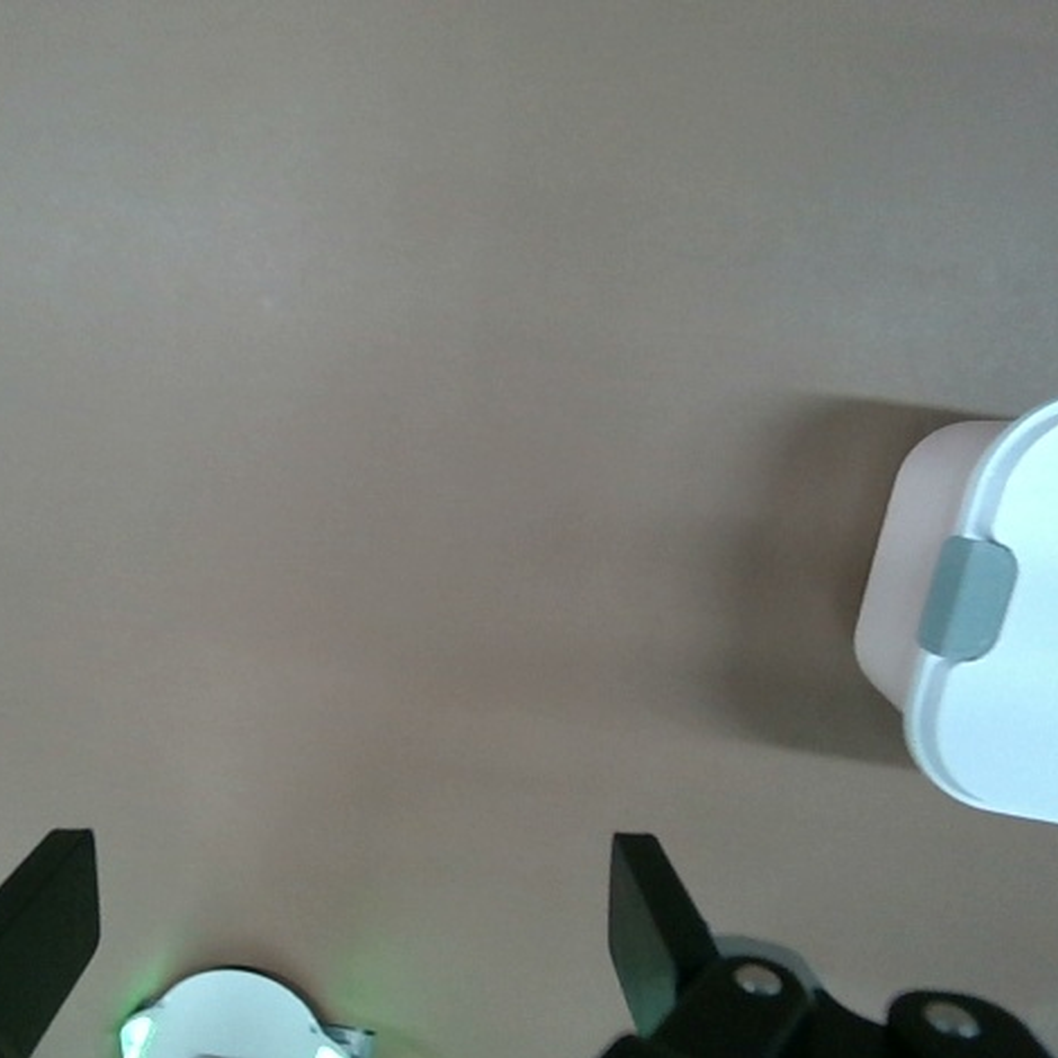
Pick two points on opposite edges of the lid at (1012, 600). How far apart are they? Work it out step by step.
True size ≈ 21.9 cm
Opposite edges: (1012, 424), (1012, 813)
Apparent size = 813 - 424 = 389 px
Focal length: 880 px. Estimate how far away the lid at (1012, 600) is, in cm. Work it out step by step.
Depth = focal length × true size / apparent size = 880 × 21.9 / 389 = 49.5 cm
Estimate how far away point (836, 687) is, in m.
0.635
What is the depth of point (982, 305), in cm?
57.6
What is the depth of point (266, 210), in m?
0.588
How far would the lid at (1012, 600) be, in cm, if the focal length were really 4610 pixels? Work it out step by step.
Depth = focal length × true size / apparent size = 4610 × 21.9 / 389 = 259.5 cm
